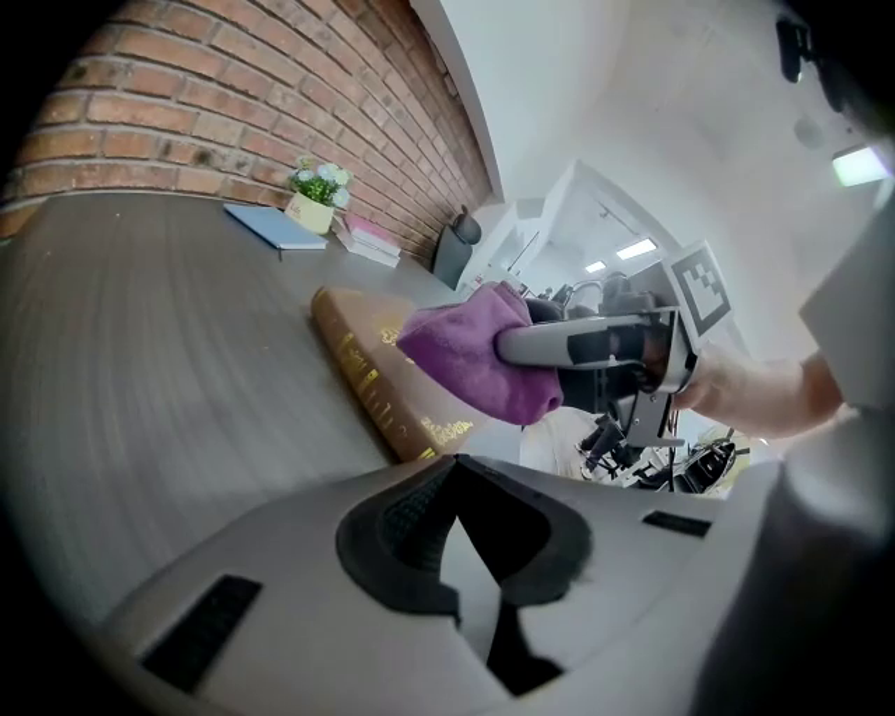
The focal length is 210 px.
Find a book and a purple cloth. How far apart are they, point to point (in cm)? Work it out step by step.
Book: at (414, 414), depth: about 15.7 cm
Purple cloth: at (449, 341), depth: about 13.9 cm
Gap in the image plane: about 6.1 cm
Depth gap = 15.7 - 13.9 = 1.8 cm
Total distance = sqrt(gap in the image plane^2 + depth gap^2) = sqrt(6.1^2 + 1.8^2) = 6.4 cm
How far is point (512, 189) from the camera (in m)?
1.233
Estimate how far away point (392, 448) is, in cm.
16.8
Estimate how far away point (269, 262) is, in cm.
24.9
